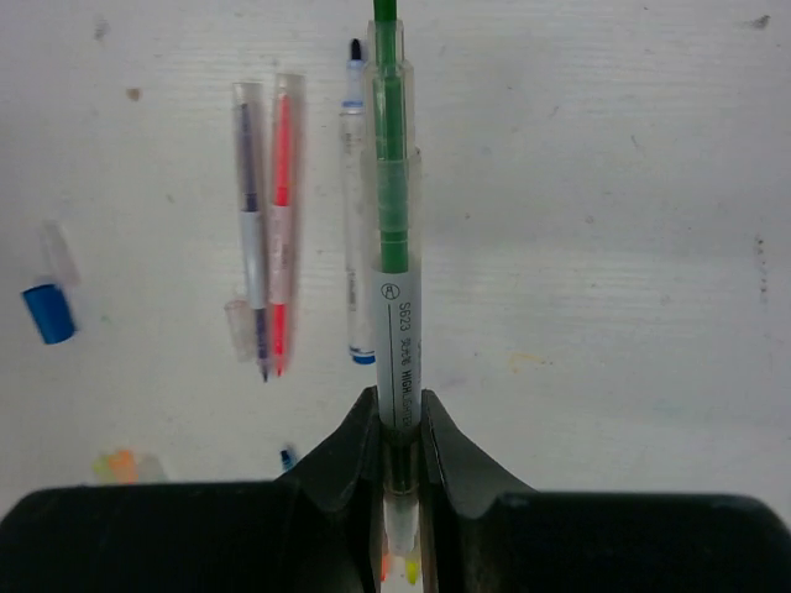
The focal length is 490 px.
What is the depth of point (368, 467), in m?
0.090
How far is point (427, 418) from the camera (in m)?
0.117
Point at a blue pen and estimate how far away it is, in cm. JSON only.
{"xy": [249, 101], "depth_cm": 20.5}
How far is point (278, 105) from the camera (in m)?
0.201
